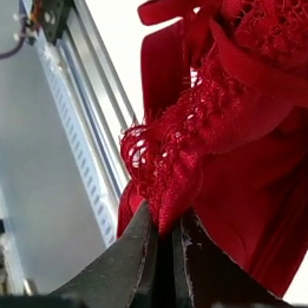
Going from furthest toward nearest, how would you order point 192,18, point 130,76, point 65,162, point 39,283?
1. point 39,283
2. point 65,162
3. point 130,76
4. point 192,18

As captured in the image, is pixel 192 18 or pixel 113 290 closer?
pixel 113 290

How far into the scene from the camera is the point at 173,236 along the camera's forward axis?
0.112 meters

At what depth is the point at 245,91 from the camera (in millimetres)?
118

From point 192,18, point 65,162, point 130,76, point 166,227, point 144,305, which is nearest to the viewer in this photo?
point 144,305

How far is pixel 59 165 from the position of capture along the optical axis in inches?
21.45

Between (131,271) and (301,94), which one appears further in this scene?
(301,94)

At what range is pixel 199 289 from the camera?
0.262ft

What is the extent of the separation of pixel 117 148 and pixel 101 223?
82 mm

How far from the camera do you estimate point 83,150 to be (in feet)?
1.559

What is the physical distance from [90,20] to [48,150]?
193 mm

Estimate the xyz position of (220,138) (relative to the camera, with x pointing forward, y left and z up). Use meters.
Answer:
(0.118, -0.017, 0.004)

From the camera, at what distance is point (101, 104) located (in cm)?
43.3

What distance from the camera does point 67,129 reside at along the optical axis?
50.7 centimetres

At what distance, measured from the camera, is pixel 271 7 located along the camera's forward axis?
118 mm

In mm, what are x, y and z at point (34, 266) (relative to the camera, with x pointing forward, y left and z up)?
(692, 175, -165)

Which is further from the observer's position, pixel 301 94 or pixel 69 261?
pixel 69 261

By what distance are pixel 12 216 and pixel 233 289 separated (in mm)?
744

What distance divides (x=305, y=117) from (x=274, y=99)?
4.8 cm

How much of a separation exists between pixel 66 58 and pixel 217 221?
1.240ft

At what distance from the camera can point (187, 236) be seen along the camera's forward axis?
0.359ft

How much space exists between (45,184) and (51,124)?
3.55 inches

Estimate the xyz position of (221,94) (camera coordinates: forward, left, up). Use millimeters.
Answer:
(119, -17, 15)
